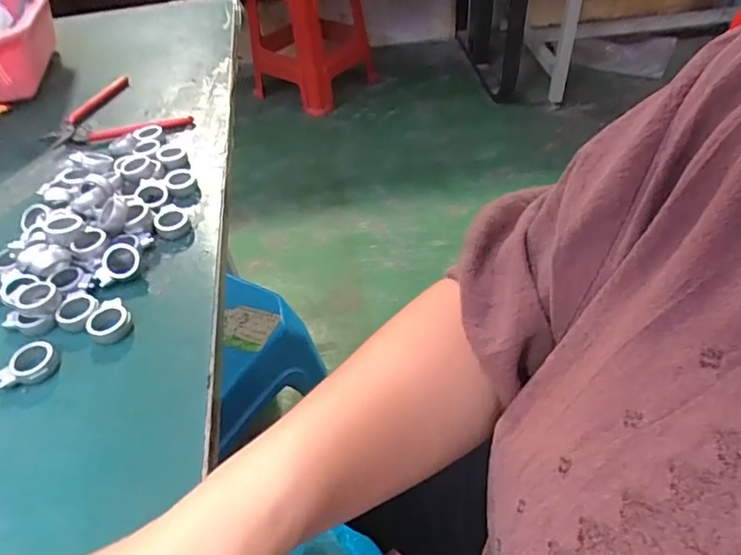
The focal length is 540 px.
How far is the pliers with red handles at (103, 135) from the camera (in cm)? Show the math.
Edges: (50, 148), (194, 121)
Actual span ≈ 14.7 cm
Span in pixels = √((194 - 50)² + (148 - 121)²) = 147 px
Distance from the camera = focal length × actual span / span in pixels = 540 × 14.7 / 147 = 54.0 cm
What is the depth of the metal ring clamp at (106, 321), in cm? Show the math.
Edges: (91, 336), (127, 309)
Actual span ≈ 3.0 cm
Span in pixels = √((127 - 91)² + (336 - 309)²) = 45 px
Distance from the camera = focal length × actual span / span in pixels = 540 × 3.0 / 45 = 36.0 cm
